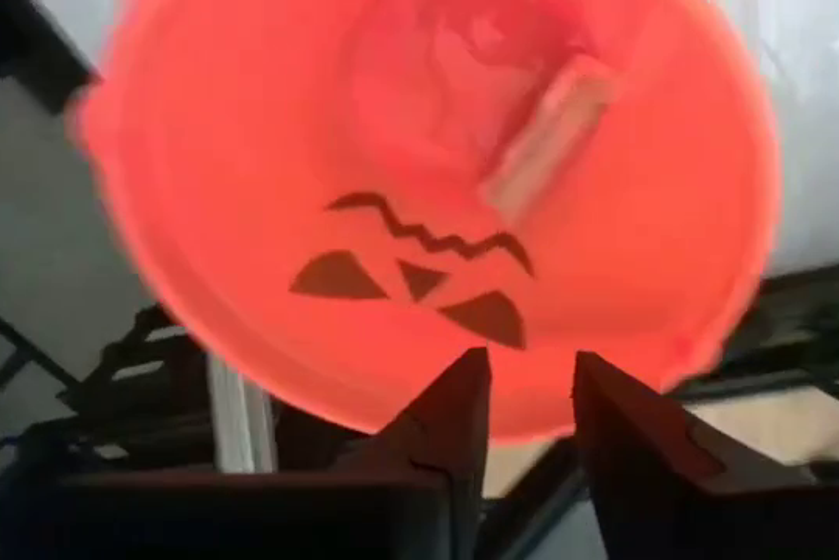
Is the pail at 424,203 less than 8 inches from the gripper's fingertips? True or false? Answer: true
